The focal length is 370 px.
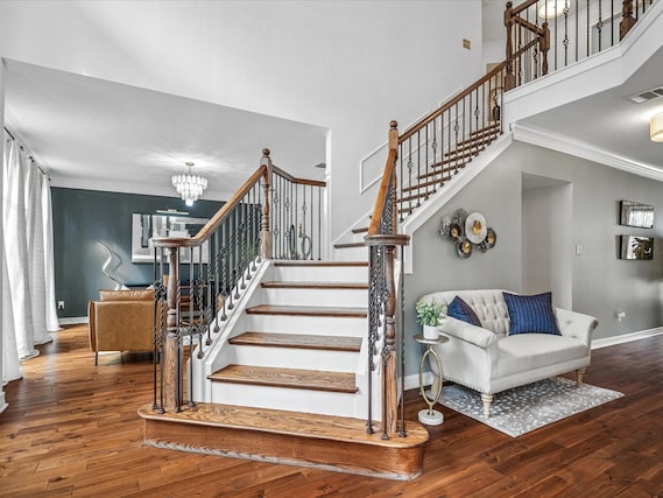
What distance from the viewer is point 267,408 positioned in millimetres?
2442

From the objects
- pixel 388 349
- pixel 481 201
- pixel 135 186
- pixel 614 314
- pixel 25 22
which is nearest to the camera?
pixel 388 349

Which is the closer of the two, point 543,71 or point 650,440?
point 650,440

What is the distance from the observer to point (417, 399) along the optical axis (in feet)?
10.4

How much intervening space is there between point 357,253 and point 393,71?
268 centimetres

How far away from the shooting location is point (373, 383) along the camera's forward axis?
88.9 inches

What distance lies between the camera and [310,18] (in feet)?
14.3

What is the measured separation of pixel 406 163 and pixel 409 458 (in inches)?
153

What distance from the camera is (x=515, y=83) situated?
4.50 m

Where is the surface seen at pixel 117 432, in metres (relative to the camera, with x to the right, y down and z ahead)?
(-1.47, 1.26, 2.59)

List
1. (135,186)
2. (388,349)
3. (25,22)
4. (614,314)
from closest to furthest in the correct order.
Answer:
(388,349)
(25,22)
(614,314)
(135,186)

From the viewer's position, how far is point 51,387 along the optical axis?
3456 mm

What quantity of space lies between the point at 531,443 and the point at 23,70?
491 cm

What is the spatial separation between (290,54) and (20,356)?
4721mm

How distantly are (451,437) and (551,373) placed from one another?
1.28 m

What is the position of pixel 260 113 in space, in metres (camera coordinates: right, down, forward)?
(-0.77, -1.48, 4.07)

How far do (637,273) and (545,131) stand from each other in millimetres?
3043

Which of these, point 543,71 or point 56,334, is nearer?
point 543,71

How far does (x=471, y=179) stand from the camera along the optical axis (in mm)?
3967

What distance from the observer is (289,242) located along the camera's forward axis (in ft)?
16.5

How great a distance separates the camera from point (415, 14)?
16.8 feet

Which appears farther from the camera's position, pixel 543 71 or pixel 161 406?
pixel 543 71

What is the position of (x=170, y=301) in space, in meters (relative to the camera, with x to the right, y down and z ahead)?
(-1.07, 0.35, 2.49)
